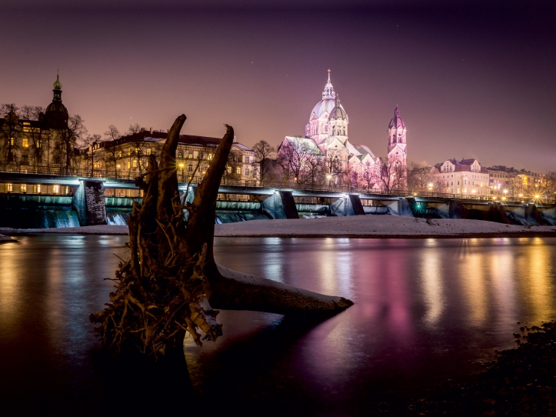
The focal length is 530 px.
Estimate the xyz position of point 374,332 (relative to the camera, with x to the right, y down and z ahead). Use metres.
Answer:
(1.85, 2.39, 10.25)

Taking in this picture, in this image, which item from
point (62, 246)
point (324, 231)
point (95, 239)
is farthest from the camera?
point (324, 231)

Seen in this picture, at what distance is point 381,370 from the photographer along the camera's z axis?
7.79 m

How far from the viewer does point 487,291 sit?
1589 centimetres

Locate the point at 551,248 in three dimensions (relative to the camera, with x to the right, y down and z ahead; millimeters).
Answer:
(19014, 2813, 37222)

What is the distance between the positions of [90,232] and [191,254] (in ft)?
152

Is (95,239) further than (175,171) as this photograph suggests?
Yes

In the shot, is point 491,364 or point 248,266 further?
point 248,266

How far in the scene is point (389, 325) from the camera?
35.9ft

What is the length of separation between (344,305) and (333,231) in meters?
46.4

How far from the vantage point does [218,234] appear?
5175 cm

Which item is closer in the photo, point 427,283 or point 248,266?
point 427,283

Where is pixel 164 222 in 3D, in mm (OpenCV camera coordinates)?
(-1747, 220, 8226)

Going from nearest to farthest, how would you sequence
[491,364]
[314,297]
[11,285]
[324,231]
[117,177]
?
[491,364] < [314,297] < [11,285] < [324,231] < [117,177]

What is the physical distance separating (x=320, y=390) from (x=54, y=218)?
189 feet

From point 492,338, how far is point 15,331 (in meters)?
8.85

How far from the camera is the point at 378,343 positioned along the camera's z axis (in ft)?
30.9

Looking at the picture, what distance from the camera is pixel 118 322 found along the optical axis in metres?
8.31

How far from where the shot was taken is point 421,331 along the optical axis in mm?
10389

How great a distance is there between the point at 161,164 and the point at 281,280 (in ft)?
31.0

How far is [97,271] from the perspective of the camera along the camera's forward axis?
786 inches

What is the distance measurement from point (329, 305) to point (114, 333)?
5.50 metres

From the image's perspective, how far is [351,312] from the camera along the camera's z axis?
40.6 ft
